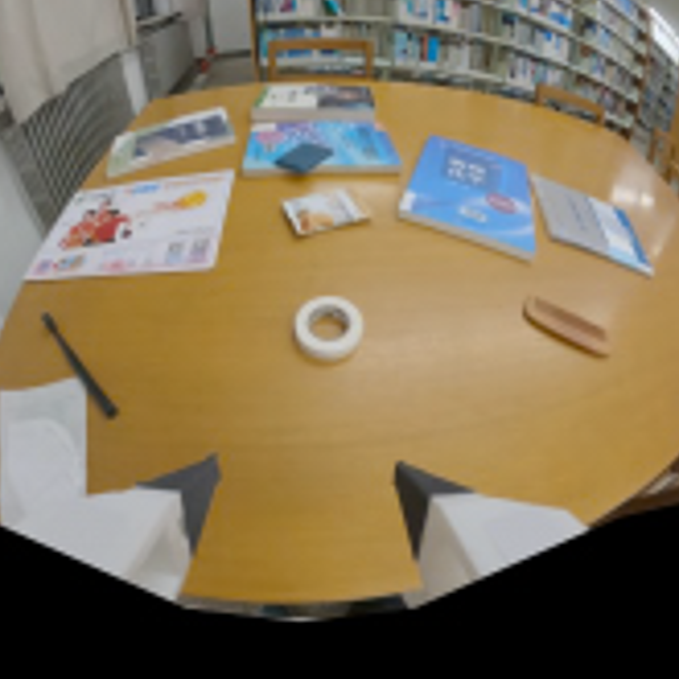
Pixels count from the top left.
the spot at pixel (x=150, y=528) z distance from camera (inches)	2.8
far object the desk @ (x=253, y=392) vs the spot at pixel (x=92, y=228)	spot at pixel (x=92, y=228)
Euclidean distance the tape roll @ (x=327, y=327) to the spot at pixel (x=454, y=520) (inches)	11.8
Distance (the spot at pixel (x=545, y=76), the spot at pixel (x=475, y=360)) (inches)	117.5
